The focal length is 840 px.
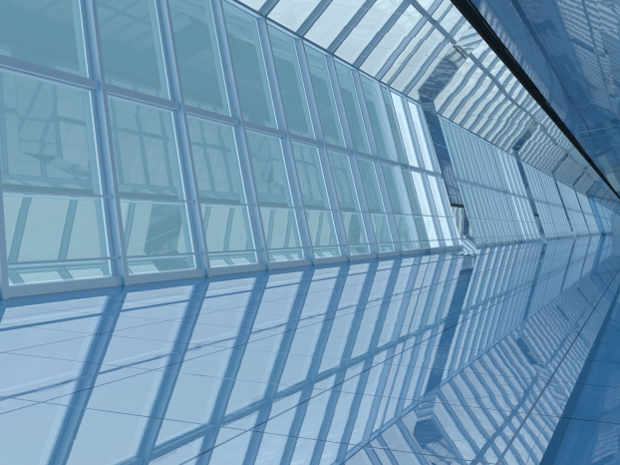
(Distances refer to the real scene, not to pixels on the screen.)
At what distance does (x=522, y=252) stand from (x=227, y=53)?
15380 mm

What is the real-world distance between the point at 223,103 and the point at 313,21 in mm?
22338

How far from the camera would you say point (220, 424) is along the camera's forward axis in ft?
13.2

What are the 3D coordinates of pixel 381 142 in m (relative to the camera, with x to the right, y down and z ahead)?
(3.24, -3.94, 39.52)

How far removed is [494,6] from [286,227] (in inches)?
931

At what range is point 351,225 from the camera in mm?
35304

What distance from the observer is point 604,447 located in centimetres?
388

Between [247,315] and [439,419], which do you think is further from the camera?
[247,315]

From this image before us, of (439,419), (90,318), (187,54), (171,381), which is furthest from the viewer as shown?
(187,54)

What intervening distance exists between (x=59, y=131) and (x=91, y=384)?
40.1 meters

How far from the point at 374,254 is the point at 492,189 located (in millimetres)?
20277

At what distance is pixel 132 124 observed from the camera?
40003mm

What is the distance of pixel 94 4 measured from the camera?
1051 centimetres

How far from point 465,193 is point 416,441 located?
158ft

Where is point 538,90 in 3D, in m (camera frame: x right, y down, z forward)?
(4.98, -2.92, 18.36)

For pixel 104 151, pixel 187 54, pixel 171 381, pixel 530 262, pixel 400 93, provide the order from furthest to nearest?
pixel 187 54 → pixel 400 93 → pixel 530 262 → pixel 104 151 → pixel 171 381

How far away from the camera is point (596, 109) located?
2206cm

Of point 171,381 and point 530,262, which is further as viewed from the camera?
point 530,262

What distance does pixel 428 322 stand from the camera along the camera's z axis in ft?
26.1

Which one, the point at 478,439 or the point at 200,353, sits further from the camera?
the point at 200,353

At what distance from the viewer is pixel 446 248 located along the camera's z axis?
77.5ft

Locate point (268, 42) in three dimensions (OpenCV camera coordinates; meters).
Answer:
(-0.82, -3.50, 16.15)

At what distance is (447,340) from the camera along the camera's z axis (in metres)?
6.86
